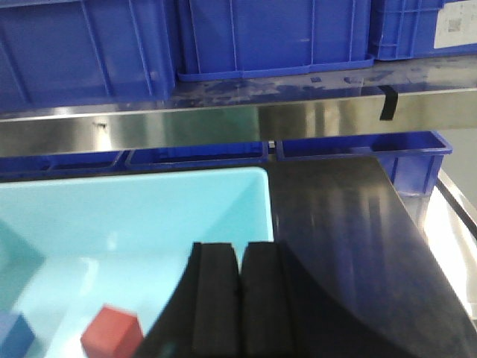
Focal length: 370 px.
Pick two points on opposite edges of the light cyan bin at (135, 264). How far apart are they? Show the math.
True span: about 14.2 cm
Edge pixels: (130, 175), (139, 320)
Span in pixels = sqrt((139 - 130)^2 + (320 - 175)^2) = 145 px
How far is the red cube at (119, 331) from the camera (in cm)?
29.7
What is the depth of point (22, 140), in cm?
54.8
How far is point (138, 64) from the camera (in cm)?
58.0
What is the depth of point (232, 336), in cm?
7.6
